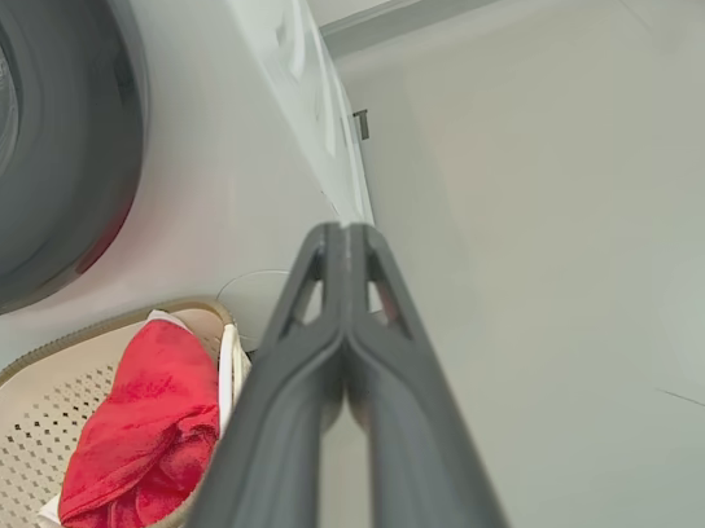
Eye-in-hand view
In terms of distance from the camera, does the point at (91, 115) exceed the point at (681, 300)?
Answer:
No.
Which is the far one, the point at (92, 497) or the point at (420, 43)?
Answer:
point at (420, 43)
Looking at this photo, what's the depth of the point at (245, 218) (centimetres)? Number only.
Answer:
53.4
Can you tell me which is farther away, the point at (412, 99) or the point at (555, 170)?
Answer:
point at (412, 99)
